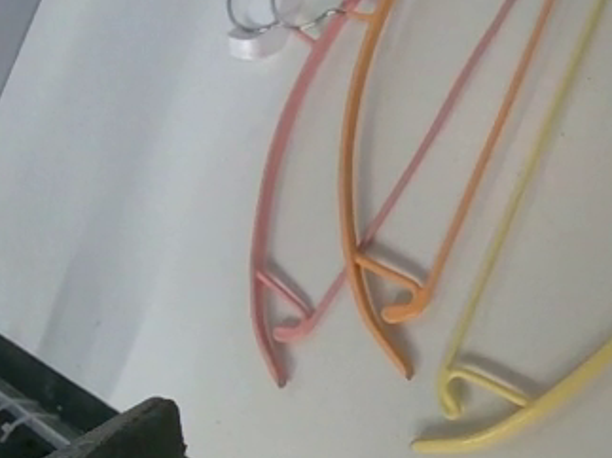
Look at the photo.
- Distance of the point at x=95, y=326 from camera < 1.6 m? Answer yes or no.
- yes
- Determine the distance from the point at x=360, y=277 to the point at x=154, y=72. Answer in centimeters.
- 27.6 cm
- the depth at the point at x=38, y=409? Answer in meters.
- 0.670 m
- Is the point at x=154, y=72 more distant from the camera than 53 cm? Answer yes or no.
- yes
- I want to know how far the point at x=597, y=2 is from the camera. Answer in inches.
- 19.0 in
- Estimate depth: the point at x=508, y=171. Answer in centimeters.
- 48.6 cm
